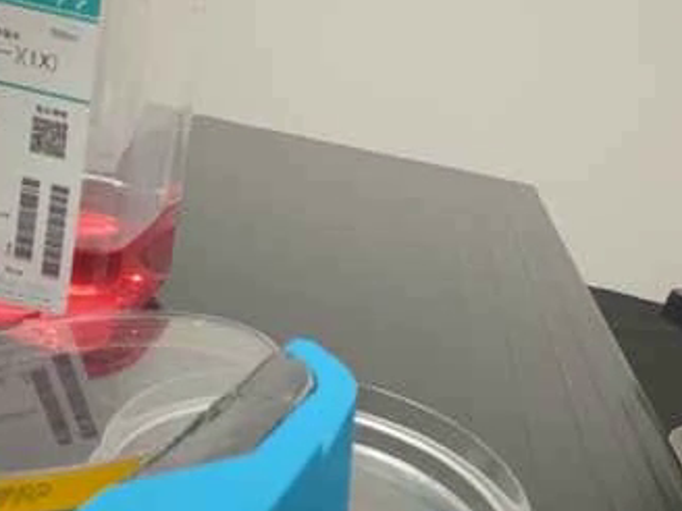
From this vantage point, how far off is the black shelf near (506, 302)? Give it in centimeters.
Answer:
about 37.4cm
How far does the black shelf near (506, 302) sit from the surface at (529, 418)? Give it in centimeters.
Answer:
about 10.6cm
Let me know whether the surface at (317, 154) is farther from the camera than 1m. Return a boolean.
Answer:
false
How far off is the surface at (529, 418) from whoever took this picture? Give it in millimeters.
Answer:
about 273mm
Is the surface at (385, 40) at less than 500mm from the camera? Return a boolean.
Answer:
false
